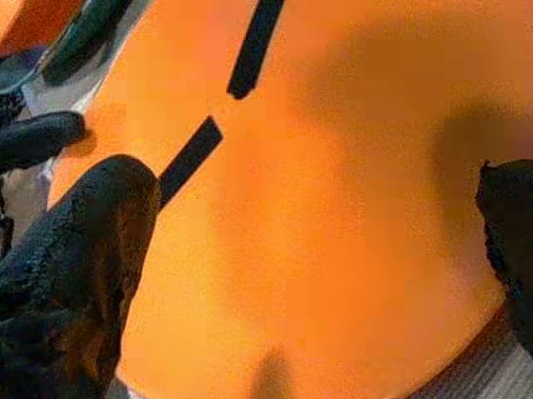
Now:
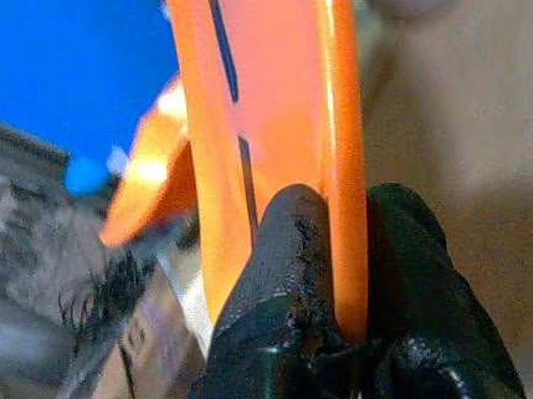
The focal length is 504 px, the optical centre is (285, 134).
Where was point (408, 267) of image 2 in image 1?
on the gripper
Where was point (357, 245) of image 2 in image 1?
moved
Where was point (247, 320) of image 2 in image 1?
on the gripper
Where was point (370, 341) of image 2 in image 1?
on the gripper
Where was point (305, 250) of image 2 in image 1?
on the gripper
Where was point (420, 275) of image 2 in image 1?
on the gripper
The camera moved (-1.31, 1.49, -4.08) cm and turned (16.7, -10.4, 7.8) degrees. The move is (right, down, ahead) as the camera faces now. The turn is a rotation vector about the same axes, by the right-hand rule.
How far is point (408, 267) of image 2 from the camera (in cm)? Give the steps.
Match in image 1: it moves with the camera, so can't triangulate
Depth by eye ~ 6.6 cm
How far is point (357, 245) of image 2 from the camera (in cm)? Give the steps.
Match in image 1: it moved, so can't triangulate
Depth by eye ~ 6.5 cm
